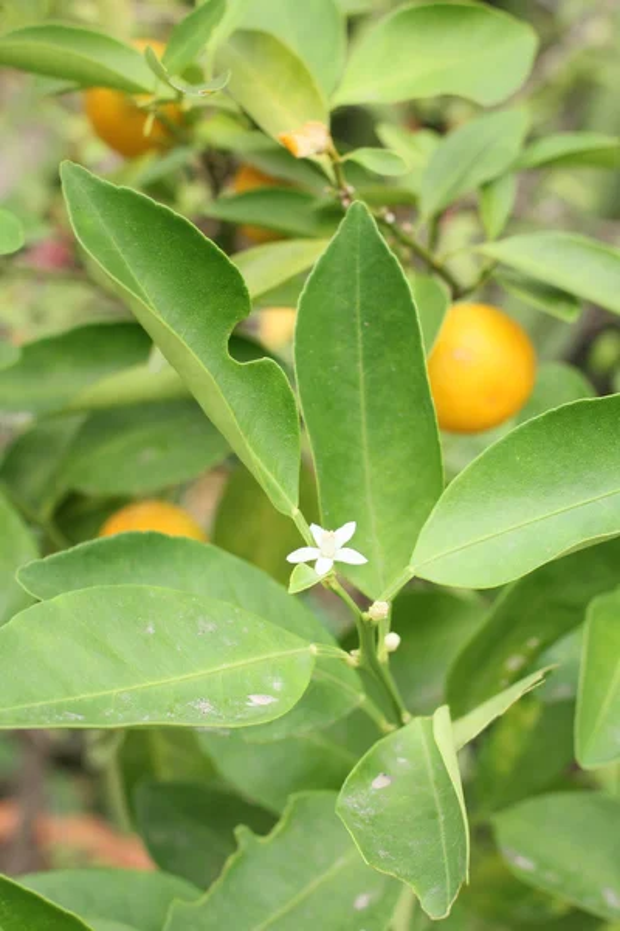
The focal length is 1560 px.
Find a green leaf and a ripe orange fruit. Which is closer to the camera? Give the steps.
Green leaf: pixel (366, 399), depth ~ 31.4 cm
Ripe orange fruit: pixel (479, 368), depth ~ 39.1 cm
Compare the depths: 31.4 < 39.1
Closer to the camera: green leaf
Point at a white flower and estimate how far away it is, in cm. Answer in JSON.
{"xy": [329, 548], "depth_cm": 29.5}
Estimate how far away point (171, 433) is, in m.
0.43
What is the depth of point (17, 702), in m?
0.27
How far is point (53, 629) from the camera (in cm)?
28.1
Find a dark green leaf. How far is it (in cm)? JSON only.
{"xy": [183, 314], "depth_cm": 29.4}
